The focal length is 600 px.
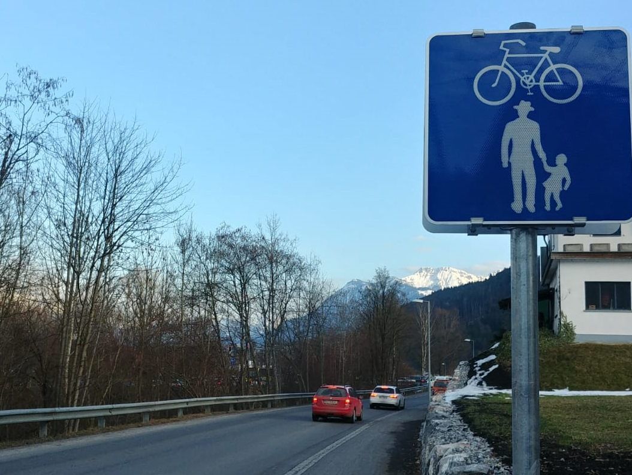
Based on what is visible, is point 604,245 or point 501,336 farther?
point 501,336

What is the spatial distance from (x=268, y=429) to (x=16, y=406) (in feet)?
43.1

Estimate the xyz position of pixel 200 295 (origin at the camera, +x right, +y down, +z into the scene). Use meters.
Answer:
(-8.72, 4.40, 45.19)

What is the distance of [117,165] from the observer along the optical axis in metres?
22.3

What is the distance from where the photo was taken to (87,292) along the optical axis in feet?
72.8

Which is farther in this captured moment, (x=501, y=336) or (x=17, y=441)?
(x=501, y=336)

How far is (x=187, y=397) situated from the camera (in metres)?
37.5

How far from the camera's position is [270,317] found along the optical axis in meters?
53.3

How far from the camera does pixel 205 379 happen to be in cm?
3825

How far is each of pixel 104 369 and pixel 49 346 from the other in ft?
19.7

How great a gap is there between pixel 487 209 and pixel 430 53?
88 centimetres

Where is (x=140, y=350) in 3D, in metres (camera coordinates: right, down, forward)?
(-10.36, 6.63, 35.19)

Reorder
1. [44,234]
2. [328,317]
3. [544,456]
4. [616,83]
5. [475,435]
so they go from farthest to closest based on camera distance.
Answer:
1. [328,317]
2. [44,234]
3. [475,435]
4. [544,456]
5. [616,83]

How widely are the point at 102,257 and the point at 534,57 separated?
2114 cm

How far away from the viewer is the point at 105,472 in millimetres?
10492

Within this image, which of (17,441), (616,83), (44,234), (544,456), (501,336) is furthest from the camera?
(501,336)

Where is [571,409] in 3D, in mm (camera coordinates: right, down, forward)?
(6364, 4278, 14914)

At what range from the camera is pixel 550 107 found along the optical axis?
2908mm

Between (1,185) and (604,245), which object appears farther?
(604,245)

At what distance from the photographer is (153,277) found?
41.7 m

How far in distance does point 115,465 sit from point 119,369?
23.5 meters

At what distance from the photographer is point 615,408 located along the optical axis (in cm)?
1459

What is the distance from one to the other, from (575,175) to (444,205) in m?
0.63
